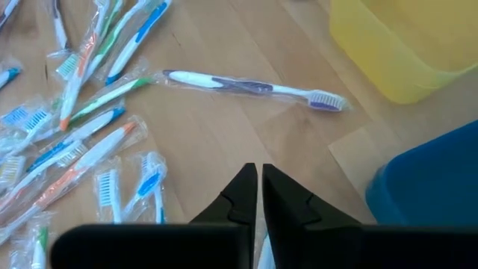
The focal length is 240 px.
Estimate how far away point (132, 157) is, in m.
0.241
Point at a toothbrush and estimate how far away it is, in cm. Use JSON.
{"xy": [323, 100], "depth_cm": 21.1}
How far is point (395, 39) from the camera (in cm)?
16.2
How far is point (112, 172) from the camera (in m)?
0.212
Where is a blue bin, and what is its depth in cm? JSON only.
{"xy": [422, 190], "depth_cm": 18.9}
